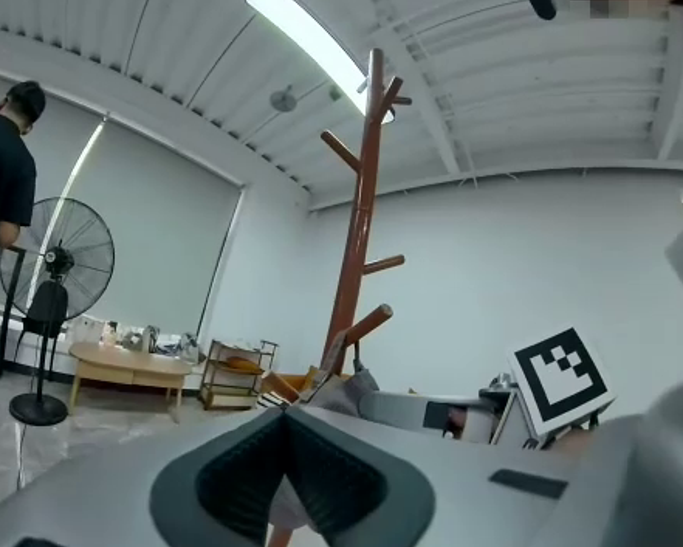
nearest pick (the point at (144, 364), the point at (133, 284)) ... The point at (144, 364).
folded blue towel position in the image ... No folded blue towel visible.
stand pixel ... (358, 240)
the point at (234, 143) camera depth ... 2.35 m.
